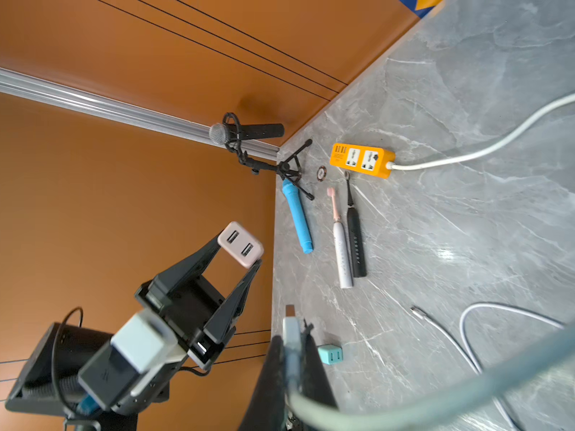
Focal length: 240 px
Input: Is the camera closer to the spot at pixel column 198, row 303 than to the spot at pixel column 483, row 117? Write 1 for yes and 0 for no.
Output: 1
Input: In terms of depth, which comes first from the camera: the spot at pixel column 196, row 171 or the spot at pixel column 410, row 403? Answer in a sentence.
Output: Out of the spot at pixel column 196, row 171 and the spot at pixel column 410, row 403, closest to the camera is the spot at pixel column 410, row 403.
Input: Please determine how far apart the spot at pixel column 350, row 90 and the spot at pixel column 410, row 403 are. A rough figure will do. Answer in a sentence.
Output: The real-world distance between the spot at pixel column 350, row 90 and the spot at pixel column 410, row 403 is approximately 0.59 meters.
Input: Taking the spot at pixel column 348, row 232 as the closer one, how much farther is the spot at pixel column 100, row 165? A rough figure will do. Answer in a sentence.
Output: Subtracting the depth of the spot at pixel column 348, row 232 from that of the spot at pixel column 100, row 165 gives 0.19 meters.
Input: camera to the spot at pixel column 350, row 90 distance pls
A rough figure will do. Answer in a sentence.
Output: The z-distance from the camera to the spot at pixel column 350, row 90 is 0.58 meters.
